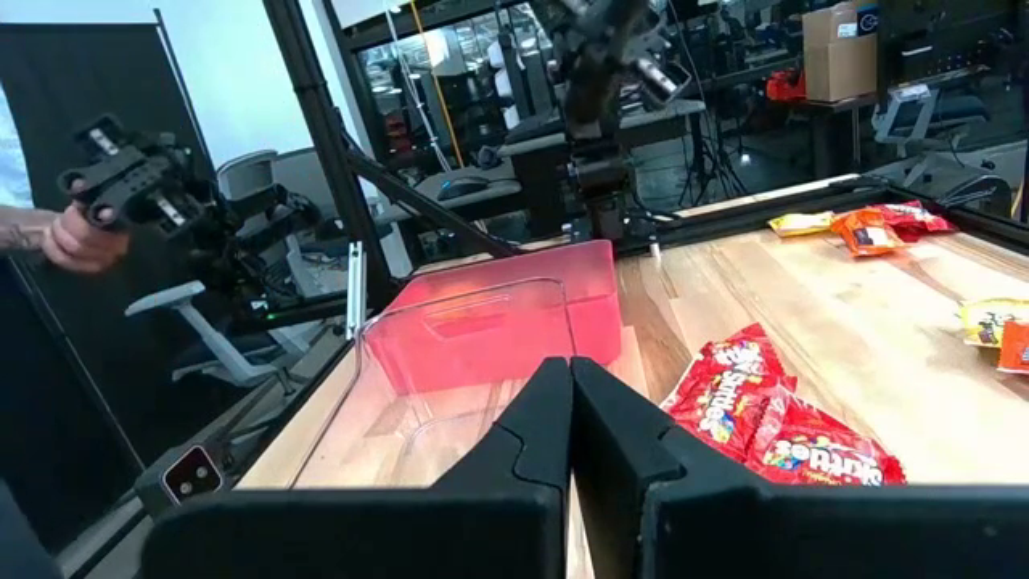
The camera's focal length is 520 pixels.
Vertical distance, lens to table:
248 mm.
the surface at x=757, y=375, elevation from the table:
37 mm.
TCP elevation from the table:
191 mm.
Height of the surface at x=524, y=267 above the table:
57 mm.
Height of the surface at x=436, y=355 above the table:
54 mm.
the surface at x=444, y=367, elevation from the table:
41 mm.
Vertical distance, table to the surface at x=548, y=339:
46 mm.
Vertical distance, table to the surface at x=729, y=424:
32 mm.
